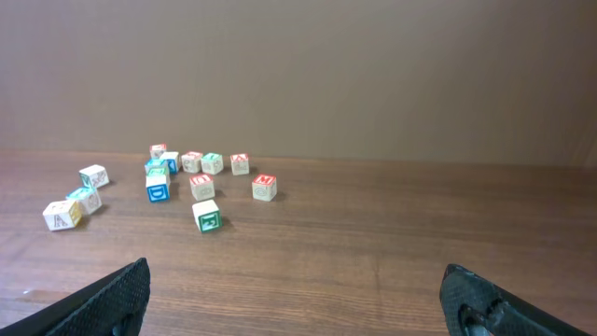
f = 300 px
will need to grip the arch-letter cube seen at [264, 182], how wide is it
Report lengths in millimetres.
Roughly 37 millimetres.
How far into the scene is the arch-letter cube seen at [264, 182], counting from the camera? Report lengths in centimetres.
The arch-letter cube seen at [264, 182] sits about 48.2 centimetres away.
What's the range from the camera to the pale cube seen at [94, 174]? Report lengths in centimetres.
Somewhere near 51.6 centimetres.
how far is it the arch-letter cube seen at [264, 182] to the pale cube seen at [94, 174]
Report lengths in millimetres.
approx 298 millimetres
